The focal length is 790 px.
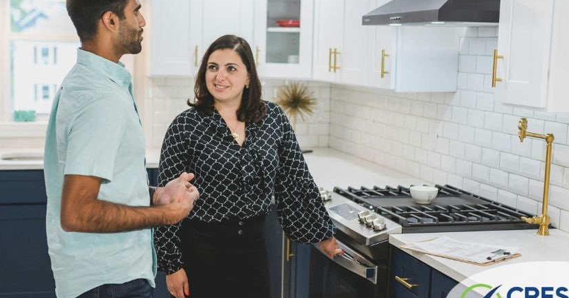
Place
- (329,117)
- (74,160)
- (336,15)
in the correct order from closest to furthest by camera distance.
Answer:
(74,160) → (336,15) → (329,117)

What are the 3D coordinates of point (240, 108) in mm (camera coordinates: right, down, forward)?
(-158, -146, 2881)

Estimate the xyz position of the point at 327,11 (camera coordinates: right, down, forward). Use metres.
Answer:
(0.24, -0.76, 4.39)

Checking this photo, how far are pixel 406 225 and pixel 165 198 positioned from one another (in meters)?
1.20

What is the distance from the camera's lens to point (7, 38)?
15.8ft

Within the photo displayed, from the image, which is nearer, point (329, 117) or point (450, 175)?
point (450, 175)

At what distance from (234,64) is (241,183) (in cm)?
43

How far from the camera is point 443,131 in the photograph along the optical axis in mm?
3908

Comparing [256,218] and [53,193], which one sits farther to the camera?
[256,218]

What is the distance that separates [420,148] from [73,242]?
2.51m

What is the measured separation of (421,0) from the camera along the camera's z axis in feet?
10.4

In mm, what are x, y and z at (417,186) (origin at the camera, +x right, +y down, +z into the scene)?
(592, 167, 3561)

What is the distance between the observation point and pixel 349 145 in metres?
5.04

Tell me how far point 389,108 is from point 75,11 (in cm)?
276

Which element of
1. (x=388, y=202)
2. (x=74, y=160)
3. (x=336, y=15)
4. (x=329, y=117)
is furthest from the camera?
(x=329, y=117)

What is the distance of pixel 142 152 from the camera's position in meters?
2.01

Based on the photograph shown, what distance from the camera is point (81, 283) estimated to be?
1973mm

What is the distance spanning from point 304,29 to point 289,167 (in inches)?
70.4

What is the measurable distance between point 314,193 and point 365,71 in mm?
1130

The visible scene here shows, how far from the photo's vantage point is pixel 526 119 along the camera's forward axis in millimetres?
3086

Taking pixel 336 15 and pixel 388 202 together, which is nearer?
pixel 388 202

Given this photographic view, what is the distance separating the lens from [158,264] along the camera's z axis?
111 inches

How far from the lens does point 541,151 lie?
10.3ft
